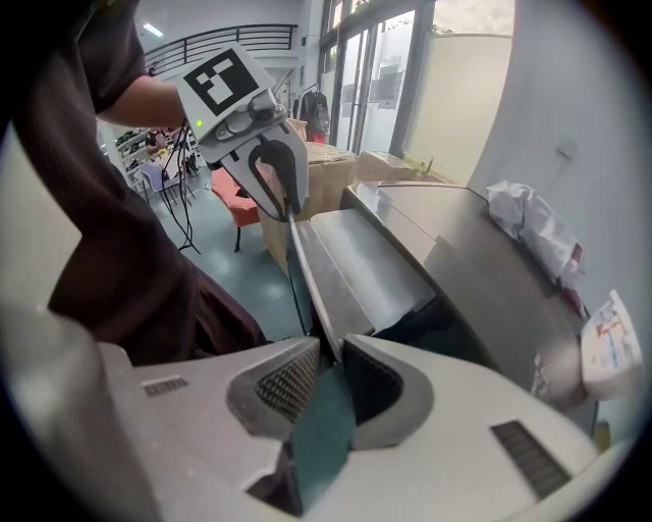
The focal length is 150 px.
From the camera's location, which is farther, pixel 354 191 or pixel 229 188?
pixel 229 188

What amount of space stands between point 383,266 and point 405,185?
0.212m

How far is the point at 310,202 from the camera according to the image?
606 millimetres

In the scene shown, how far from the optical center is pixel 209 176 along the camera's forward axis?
236.4 cm

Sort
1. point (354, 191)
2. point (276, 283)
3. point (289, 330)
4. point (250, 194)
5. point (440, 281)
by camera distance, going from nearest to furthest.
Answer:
point (440, 281)
point (250, 194)
point (354, 191)
point (289, 330)
point (276, 283)

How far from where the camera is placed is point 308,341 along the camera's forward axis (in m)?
0.095

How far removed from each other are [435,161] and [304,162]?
4.834 feet

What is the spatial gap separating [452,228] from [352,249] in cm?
14.9

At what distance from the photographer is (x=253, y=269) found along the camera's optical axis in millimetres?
1102

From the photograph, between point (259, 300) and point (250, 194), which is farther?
point (259, 300)

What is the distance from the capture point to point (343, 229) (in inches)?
7.54

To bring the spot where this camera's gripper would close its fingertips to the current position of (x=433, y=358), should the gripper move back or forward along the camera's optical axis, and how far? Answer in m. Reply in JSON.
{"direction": "back", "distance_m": 0.051}

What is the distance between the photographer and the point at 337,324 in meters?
0.123

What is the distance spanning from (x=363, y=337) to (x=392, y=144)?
1.873 metres

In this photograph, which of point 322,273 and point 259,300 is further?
point 259,300

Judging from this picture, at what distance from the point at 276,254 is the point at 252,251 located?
1.154 feet

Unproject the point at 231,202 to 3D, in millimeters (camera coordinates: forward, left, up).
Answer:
(917, 696, 389)

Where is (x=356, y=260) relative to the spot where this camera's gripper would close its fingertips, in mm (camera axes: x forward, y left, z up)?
(55, -33, 51)

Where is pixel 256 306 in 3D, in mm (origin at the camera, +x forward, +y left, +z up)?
(929, 502, -318)

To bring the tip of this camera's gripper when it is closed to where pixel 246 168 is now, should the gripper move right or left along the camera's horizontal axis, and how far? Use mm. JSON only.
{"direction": "left", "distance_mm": 89}

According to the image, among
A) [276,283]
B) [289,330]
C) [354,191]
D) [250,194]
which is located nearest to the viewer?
[250,194]

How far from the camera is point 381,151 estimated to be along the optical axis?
132.5 cm

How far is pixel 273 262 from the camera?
115.6cm

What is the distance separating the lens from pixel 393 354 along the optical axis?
0.220ft

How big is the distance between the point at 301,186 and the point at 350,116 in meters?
2.491

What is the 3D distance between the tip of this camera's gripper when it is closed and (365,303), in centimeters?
5.1

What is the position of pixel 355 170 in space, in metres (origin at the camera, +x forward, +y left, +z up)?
(0.649, -0.107, 0.406)
